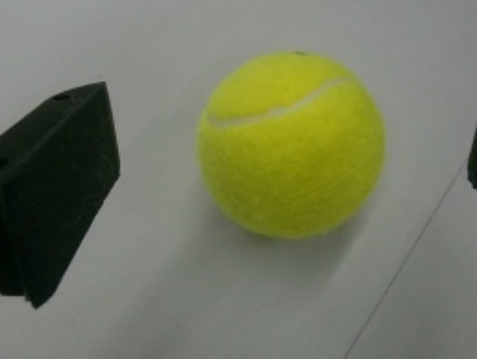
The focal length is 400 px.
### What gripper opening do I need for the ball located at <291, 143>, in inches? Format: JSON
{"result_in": 2.4}

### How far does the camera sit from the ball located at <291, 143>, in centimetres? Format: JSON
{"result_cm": 11.8}

